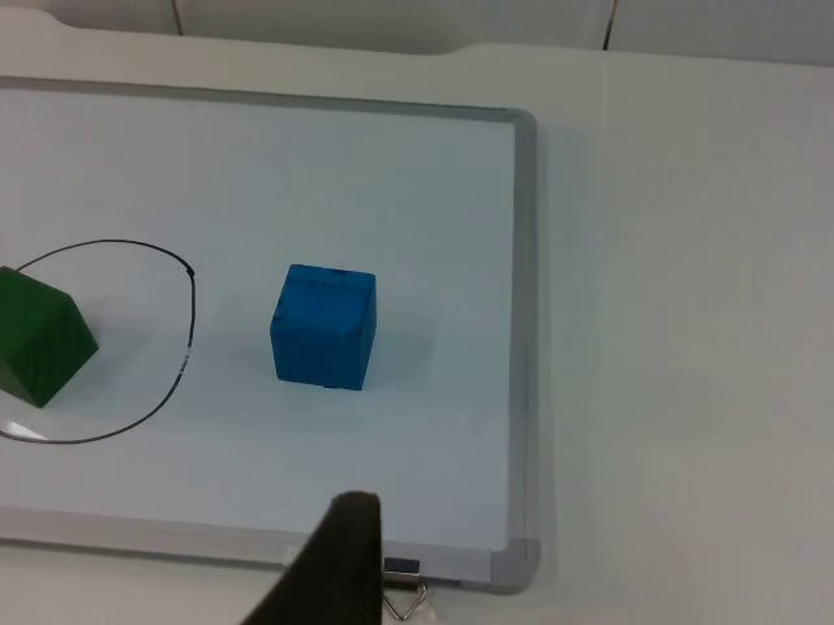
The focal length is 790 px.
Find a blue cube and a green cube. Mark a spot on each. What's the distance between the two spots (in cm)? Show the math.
Blue cube: pixel (322, 331), depth ~ 41.7 cm
Green cube: pixel (47, 341), depth ~ 43.1 cm
Difference across the image ~ 14.9 cm
Depth difference = 43.1 - 41.7 = 1.4 cm
Total distance = sqrt(difference across the image**2 + depth difference**2) = sqrt(14.9**2 + 1.4**2) = 15.0 cm
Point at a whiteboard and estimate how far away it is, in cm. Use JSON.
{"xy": [250, 185], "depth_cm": 56.8}
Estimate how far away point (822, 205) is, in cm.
56.1
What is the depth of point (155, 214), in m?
0.548
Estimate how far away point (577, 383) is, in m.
0.462
